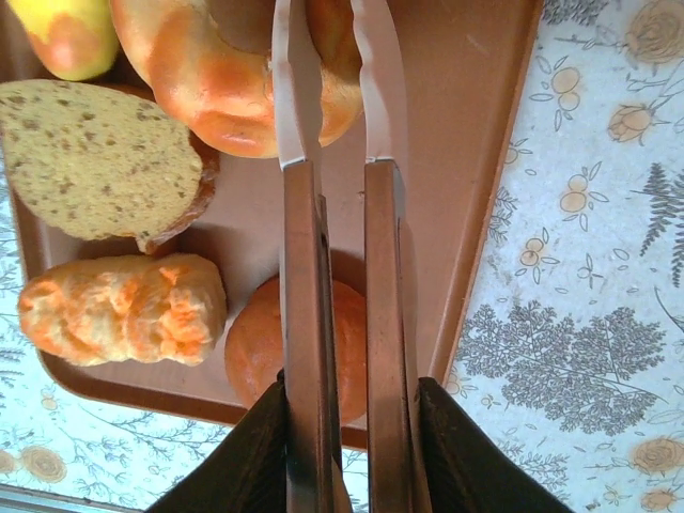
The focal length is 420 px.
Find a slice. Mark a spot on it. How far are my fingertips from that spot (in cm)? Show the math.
Where the fingertips would meet: at (352, 399), depth: about 9.6 cm
Slice: at (100, 165), depth: about 21.2 cm
Ahead = object depth - fingertip depth = 21.2 - 9.6 = 11.6 cm
Right of the fingertips: about -12.7 cm
Down from the fingertips: about -8.1 cm
Straight-line distance = sqrt(ahead^2 + right^2 + down^2) = sqrt(11.6^2 + (-12.7)^2 + (-8.1)^2) = 19.0 cm
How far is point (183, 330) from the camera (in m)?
0.220
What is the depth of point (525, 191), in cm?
21.8
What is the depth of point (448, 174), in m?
0.216
